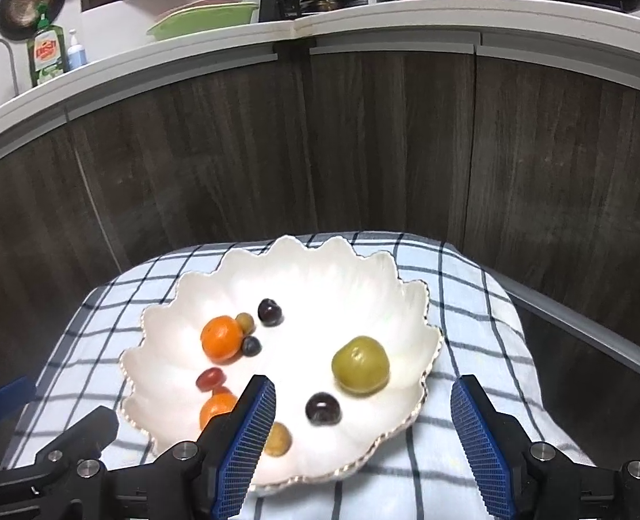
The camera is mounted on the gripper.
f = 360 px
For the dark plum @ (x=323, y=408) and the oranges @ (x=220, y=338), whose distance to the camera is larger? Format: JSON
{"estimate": "oranges"}
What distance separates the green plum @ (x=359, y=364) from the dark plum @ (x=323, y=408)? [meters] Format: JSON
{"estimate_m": 0.045}
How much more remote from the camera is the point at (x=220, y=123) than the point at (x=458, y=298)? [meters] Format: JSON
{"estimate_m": 0.219}
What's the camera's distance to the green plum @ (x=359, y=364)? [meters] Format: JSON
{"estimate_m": 0.271}
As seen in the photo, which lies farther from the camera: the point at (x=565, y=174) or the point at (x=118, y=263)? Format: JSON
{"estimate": "point at (x=118, y=263)"}
